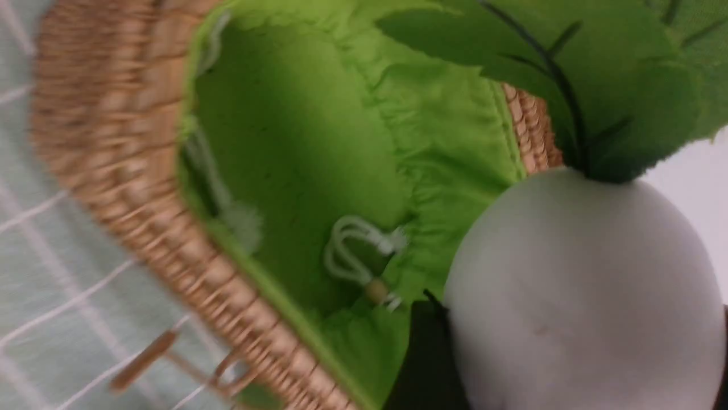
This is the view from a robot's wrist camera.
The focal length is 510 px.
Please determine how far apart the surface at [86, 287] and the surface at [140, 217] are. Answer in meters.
0.116 m.
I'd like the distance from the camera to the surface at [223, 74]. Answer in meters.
0.277 m.
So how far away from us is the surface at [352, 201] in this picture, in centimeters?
35.2 cm.
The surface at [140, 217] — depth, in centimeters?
18.8 cm.
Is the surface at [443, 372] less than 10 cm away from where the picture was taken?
Yes.
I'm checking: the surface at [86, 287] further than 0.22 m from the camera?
Yes.
